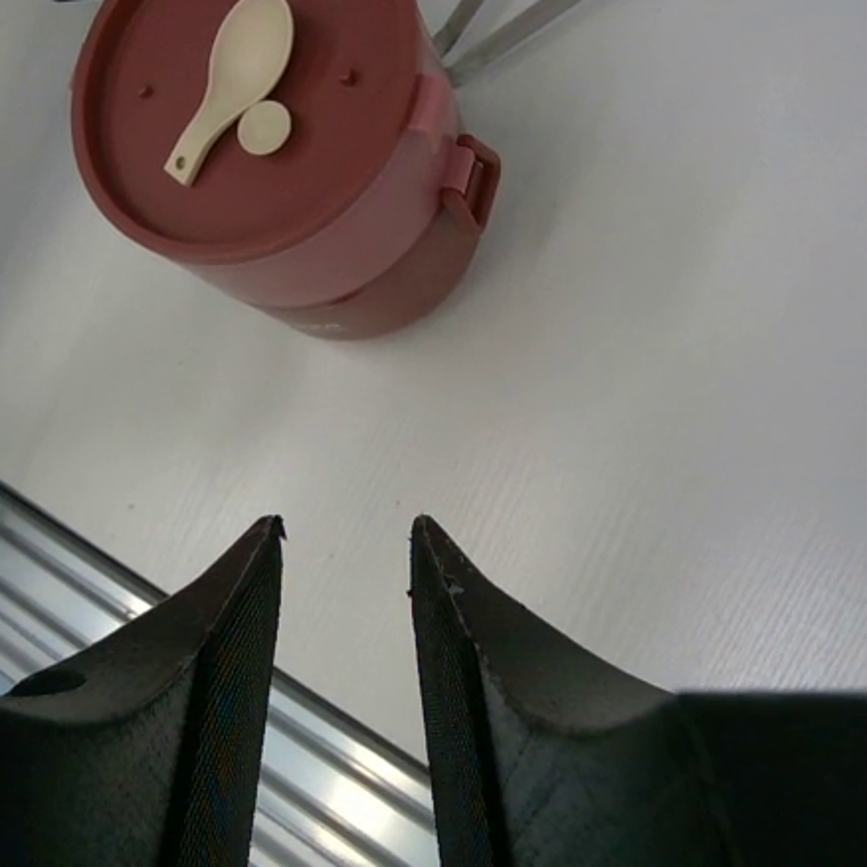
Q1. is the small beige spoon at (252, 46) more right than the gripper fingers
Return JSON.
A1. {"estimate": false}

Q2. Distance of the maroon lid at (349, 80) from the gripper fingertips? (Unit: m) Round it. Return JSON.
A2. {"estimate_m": 0.19}

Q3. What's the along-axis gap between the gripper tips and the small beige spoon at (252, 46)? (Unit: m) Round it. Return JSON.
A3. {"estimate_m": 0.21}

